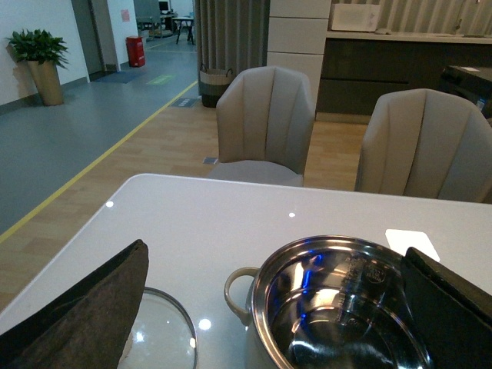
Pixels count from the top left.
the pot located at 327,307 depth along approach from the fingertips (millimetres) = 213
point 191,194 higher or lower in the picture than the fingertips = higher
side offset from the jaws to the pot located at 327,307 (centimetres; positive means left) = -10.6
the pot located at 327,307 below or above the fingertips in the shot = below
